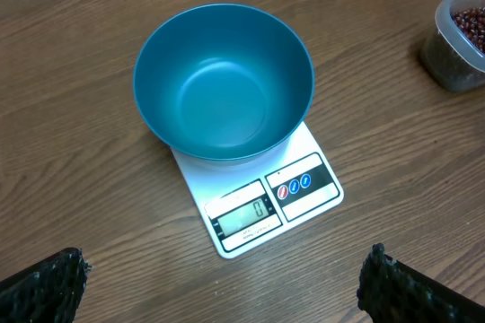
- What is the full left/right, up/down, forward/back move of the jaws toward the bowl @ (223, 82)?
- Looks like 5 mm to the left, 6 mm up and 273 mm forward.
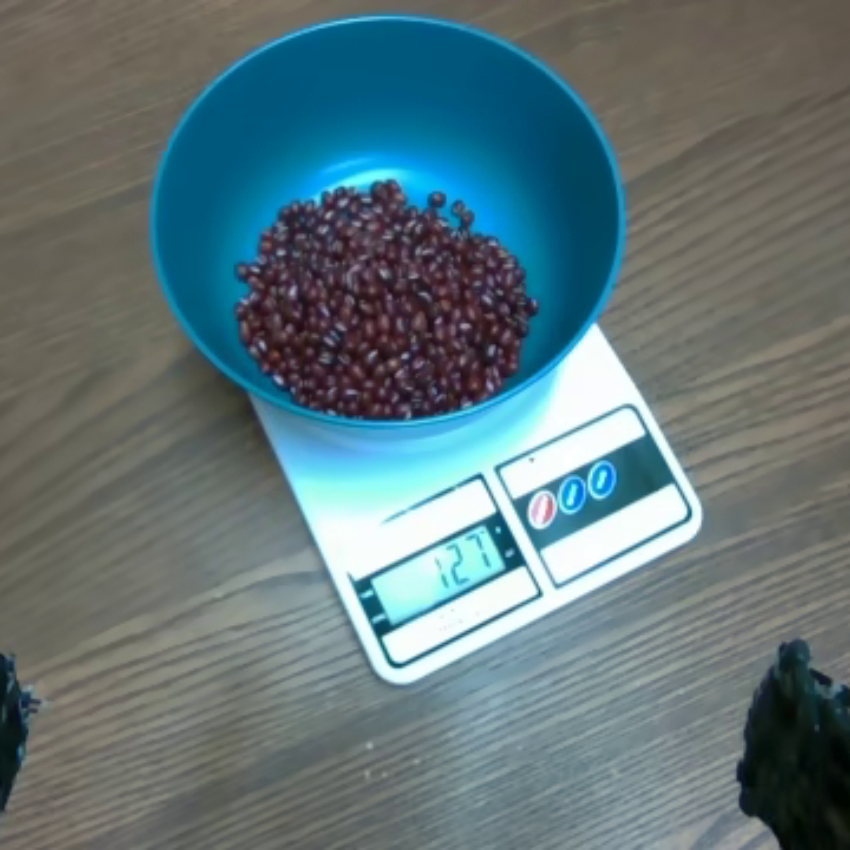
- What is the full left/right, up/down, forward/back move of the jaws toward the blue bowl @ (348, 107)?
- Looks like 21 mm to the left, 51 mm up and 282 mm forward.
